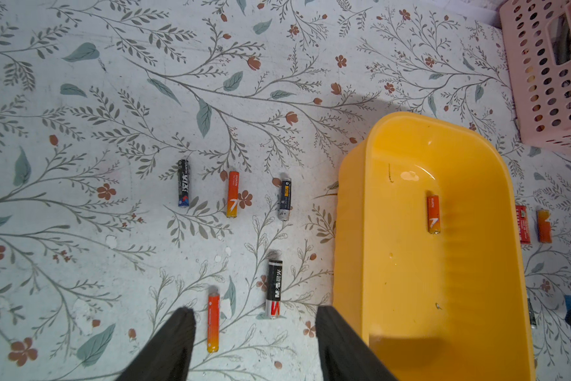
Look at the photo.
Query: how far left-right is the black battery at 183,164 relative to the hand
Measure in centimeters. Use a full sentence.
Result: Measured sideways from the fingers, the position of the black battery at 183,164 is 7 cm left.
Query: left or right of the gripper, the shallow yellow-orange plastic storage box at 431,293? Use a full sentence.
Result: Relative to my fingers, the shallow yellow-orange plastic storage box at 431,293 is on my right.
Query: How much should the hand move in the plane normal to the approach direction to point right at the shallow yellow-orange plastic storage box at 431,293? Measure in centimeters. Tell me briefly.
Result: Go 19 cm right and 11 cm down.
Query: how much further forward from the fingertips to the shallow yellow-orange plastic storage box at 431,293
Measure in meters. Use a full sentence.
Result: Only counting the approach direction, the shallow yellow-orange plastic storage box at 431,293 is forward of the fingertip plane by 0.11 m.
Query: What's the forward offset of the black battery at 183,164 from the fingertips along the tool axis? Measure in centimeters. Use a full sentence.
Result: In the pointing direction, the distance still to close between the jaws and the black battery at 183,164 is 14 cm.
